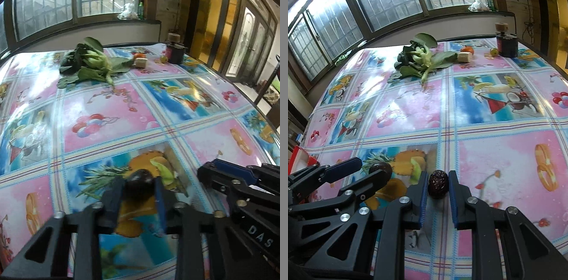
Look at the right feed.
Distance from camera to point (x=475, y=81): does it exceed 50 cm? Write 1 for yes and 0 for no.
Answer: 0
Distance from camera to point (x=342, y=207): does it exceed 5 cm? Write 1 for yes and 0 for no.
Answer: 1
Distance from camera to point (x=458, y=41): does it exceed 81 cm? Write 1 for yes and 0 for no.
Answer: 0
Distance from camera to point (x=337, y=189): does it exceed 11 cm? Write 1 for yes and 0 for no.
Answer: 1
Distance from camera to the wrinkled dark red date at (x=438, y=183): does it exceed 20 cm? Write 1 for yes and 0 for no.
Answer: 0
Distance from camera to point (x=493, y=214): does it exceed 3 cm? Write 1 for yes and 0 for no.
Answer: 1
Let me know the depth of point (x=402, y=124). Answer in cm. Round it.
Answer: roughly 19 cm
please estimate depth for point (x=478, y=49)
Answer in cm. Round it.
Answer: roughly 29 cm
